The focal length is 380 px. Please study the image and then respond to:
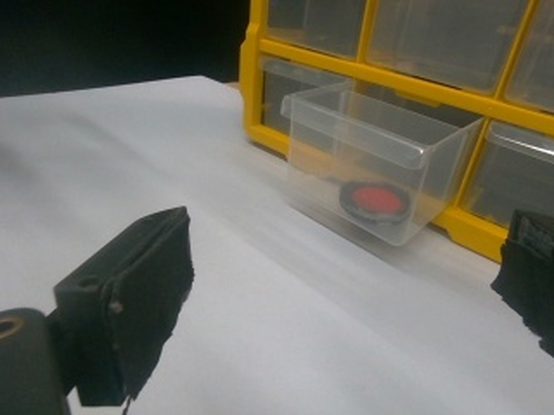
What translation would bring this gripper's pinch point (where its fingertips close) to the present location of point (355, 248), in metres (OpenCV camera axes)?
(0.046, 0.027, 0.189)

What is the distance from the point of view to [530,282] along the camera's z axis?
0.249ft

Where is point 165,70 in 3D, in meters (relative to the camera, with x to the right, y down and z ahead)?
(-0.197, -0.245, 0.684)

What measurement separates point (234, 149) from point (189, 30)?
1.208 feet

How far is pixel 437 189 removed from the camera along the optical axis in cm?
26.4

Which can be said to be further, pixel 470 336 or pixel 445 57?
pixel 445 57

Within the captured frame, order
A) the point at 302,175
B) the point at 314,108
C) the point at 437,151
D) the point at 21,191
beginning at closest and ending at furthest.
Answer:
the point at 437,151, the point at 314,108, the point at 302,175, the point at 21,191

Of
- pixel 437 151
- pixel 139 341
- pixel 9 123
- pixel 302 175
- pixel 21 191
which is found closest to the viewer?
pixel 139 341

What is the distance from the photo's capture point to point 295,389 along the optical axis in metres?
0.20

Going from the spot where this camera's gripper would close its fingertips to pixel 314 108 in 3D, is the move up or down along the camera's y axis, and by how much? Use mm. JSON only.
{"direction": "up", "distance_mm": 77}

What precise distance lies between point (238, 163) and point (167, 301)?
1.104 feet

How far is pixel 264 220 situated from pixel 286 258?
0.172ft

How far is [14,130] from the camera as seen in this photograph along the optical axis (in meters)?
0.44

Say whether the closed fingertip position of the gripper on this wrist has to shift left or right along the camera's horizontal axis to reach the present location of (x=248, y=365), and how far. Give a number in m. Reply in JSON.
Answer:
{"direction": "left", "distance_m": 0.033}

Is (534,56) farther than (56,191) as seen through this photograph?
No

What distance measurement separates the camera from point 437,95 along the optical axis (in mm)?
289

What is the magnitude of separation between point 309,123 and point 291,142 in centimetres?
3.3

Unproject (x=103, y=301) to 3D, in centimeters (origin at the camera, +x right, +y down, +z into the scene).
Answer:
(-2.8, 1.6, 6.4)

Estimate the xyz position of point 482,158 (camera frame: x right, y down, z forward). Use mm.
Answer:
(162, -39, 285)

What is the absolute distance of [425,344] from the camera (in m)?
0.22

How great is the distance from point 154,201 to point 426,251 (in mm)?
235

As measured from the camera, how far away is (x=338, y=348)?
8.58 inches

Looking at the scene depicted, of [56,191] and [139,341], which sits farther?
[56,191]

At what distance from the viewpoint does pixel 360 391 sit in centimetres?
19.5

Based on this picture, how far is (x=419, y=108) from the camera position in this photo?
1.003ft

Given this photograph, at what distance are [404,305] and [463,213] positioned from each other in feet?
0.36

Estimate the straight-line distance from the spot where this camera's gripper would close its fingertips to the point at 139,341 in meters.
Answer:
0.06
